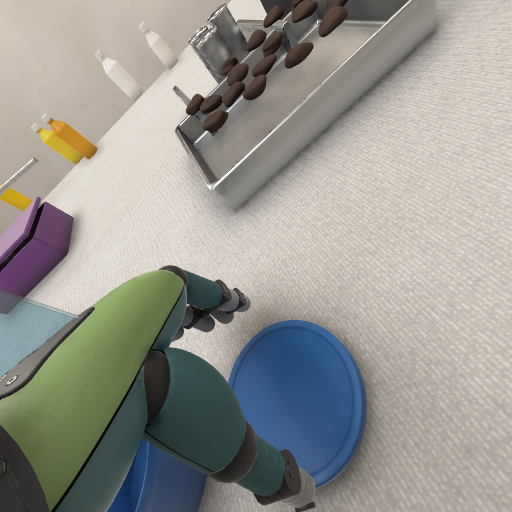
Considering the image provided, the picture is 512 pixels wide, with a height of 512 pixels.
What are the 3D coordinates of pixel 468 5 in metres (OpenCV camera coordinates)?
(0.218, -0.257, 0.291)

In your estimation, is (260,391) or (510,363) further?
(260,391)

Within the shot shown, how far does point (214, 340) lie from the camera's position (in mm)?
265

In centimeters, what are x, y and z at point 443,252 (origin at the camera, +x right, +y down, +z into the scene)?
(12.5, -0.2, 19.0)

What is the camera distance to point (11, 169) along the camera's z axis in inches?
69.77

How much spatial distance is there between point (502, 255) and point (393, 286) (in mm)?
63

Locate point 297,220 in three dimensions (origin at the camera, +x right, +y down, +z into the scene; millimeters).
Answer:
(41, -35, 280)

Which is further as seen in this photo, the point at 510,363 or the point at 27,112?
the point at 27,112

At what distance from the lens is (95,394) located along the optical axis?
7.0 centimetres

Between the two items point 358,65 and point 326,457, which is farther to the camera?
point 358,65

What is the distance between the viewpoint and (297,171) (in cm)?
31.6

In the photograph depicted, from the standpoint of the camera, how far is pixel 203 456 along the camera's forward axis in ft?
0.309

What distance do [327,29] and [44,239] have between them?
0.616 m

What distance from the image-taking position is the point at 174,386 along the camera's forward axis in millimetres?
88

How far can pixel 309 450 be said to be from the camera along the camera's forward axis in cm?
17.1

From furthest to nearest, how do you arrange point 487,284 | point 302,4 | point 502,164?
point 302,4, point 502,164, point 487,284

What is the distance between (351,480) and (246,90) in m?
0.347

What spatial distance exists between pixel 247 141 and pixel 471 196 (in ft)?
0.943

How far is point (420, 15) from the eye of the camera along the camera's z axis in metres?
0.283

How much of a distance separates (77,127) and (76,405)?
2.175 meters

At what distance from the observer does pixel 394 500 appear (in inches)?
5.73

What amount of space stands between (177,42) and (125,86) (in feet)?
3.314

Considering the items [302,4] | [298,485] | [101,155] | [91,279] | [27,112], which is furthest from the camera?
[27,112]
